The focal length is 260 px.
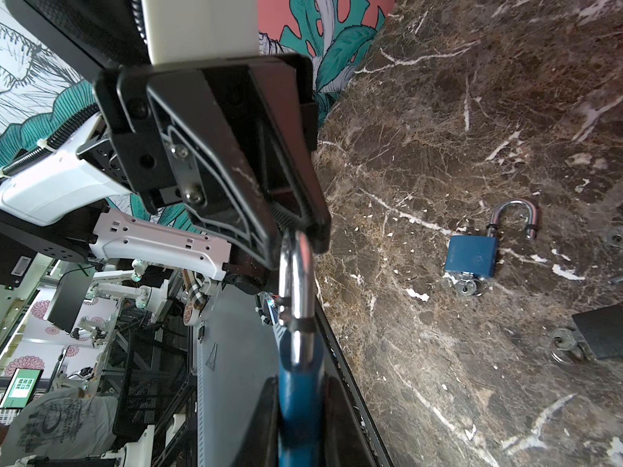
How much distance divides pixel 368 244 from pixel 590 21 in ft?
1.06

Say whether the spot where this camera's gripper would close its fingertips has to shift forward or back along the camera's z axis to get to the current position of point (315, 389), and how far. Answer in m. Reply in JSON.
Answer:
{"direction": "back", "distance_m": 0.023}

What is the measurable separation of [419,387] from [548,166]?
25.1cm

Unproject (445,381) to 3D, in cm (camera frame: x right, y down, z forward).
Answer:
(13.9, 14.5, 27.6)

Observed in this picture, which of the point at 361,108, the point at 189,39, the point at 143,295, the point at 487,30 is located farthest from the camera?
the point at 143,295

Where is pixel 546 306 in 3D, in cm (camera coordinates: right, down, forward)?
(20.6, 6.1, 23.9)

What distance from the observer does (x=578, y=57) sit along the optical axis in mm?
288

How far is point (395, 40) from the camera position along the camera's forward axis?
53.9cm

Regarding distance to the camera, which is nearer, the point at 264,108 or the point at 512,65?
the point at 264,108

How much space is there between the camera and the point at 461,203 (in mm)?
327

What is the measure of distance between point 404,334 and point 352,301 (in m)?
0.10

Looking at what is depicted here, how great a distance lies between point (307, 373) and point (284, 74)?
10.8 centimetres

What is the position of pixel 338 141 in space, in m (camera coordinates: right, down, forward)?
(0.056, -0.187, 0.578)

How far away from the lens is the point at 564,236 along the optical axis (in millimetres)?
247

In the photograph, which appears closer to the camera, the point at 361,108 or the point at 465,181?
the point at 465,181

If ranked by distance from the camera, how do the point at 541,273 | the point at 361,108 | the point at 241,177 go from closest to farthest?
the point at 241,177 < the point at 541,273 < the point at 361,108

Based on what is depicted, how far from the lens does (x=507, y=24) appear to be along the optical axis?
0.36m

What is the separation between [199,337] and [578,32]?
3.149 ft

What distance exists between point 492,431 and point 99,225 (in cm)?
51.5

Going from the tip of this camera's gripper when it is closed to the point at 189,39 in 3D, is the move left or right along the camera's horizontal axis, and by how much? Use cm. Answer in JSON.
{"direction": "left", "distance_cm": 4.5}

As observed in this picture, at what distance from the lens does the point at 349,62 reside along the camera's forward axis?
2.180 ft

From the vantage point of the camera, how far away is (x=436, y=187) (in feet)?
1.18

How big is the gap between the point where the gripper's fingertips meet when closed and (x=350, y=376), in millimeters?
308

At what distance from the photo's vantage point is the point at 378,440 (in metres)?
0.30

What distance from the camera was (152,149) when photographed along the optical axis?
0.12 meters

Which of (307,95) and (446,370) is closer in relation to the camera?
(307,95)

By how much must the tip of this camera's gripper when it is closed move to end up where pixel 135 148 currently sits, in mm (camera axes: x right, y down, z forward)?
(-73, -89, 22)
